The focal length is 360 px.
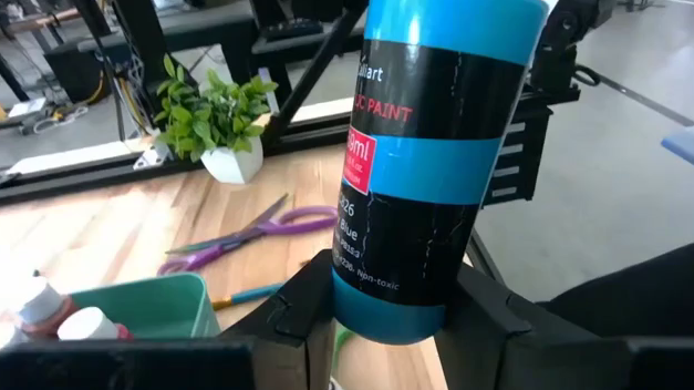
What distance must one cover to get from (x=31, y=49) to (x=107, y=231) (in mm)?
5197

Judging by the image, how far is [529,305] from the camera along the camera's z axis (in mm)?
69

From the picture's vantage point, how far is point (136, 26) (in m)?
0.447

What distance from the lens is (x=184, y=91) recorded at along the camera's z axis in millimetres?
457

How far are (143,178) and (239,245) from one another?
280 millimetres

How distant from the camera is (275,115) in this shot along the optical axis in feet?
1.798

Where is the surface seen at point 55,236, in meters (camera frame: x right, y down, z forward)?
(-0.406, 0.058, 0.497)

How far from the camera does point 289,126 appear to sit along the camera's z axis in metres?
0.612

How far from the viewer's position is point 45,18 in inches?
157.01

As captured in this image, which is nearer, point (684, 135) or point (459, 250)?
point (459, 250)

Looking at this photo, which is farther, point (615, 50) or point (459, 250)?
point (615, 50)

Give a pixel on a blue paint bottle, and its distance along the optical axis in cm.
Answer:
(435,163), 7.0 cm

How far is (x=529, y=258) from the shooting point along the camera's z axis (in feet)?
4.320

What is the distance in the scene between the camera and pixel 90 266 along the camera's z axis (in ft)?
1.425

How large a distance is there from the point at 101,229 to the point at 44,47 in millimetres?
4860

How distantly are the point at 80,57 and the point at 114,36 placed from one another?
3837 millimetres

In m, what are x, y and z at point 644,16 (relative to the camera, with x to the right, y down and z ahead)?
(2.677, -1.607, 3.195)

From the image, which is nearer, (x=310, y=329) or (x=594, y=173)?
(x=310, y=329)
